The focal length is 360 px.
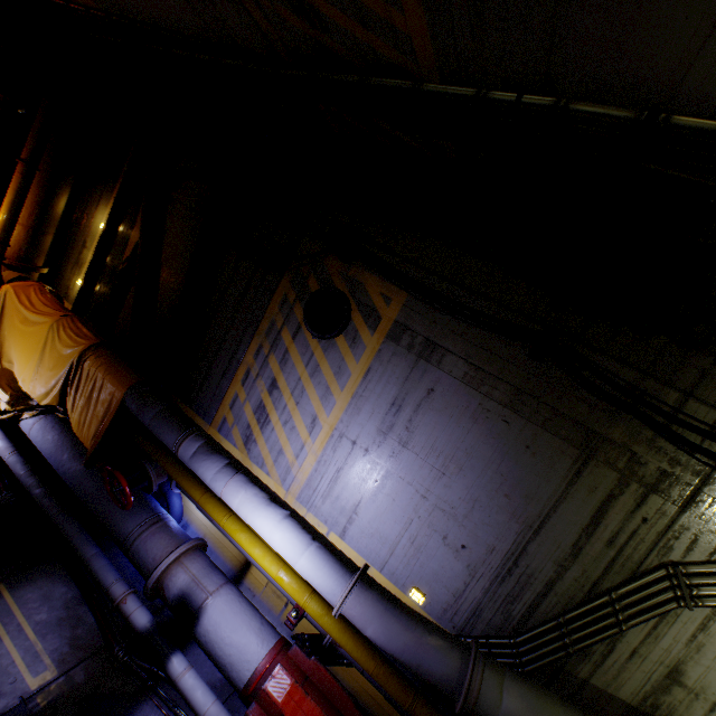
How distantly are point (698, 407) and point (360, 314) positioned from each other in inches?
162

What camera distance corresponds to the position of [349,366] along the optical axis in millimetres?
5441

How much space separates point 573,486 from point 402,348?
8.83 ft

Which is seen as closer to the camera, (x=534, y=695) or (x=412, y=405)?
(x=534, y=695)

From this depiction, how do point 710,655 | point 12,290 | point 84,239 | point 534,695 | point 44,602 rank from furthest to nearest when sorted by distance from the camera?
point 84,239, point 12,290, point 44,602, point 710,655, point 534,695

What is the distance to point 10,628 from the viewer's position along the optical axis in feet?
13.6

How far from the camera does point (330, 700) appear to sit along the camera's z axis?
14.3 feet

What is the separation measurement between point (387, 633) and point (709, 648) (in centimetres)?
335

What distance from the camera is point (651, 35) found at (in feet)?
6.15

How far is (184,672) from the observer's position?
432 cm

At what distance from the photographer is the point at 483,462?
4652mm

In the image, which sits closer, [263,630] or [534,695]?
[534,695]

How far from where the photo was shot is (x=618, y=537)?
13.4ft

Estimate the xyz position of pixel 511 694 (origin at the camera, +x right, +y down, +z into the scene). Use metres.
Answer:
(1.46, 3.19, 3.40)

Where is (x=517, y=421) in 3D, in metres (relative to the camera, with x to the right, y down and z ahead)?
(2.01, 0.80, 4.52)

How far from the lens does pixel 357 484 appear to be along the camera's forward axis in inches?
209

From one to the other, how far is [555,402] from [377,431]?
2.35 metres

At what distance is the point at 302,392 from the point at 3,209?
6.34 m

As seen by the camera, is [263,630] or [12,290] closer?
[263,630]

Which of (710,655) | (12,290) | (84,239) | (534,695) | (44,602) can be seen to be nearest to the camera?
(534,695)

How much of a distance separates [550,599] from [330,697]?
2940 mm

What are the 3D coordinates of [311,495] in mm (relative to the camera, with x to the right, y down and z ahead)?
(-724, 2138, 5586)

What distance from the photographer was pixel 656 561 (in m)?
3.93
